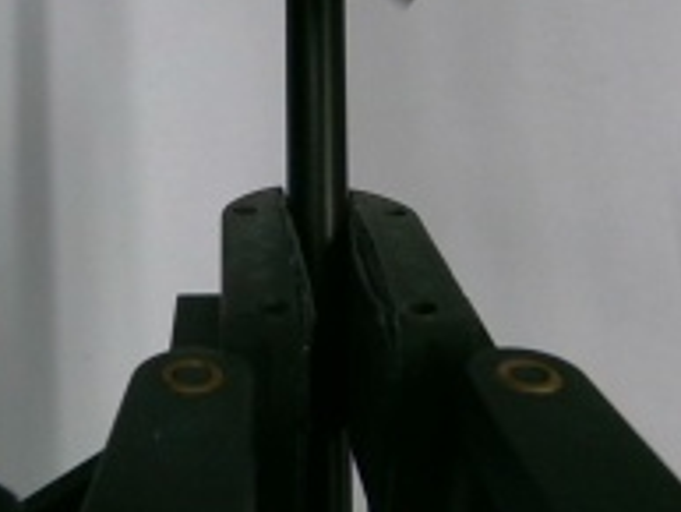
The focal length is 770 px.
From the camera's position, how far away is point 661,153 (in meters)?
0.27

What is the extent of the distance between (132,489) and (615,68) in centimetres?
24.8

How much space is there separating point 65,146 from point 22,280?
0.106 ft

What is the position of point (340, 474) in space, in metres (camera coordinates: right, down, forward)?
(0.000, 0.025, 0.091)

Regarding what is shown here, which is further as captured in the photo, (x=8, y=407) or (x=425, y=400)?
(x=8, y=407)

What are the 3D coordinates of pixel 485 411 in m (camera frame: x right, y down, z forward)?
(0.012, 0.013, 0.068)

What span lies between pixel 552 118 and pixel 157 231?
0.14 m

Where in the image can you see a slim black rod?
[312, 51]

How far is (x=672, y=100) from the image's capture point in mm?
278

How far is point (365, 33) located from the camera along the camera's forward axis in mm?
216

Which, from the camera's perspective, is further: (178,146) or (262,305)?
(178,146)

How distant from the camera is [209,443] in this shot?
0.203 feet

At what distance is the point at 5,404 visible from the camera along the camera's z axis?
0.508ft

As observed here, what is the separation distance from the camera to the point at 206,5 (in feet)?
0.63

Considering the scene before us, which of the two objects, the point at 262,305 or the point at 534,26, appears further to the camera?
the point at 534,26

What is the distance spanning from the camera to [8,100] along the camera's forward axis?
163 millimetres

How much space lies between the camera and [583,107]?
25.5cm
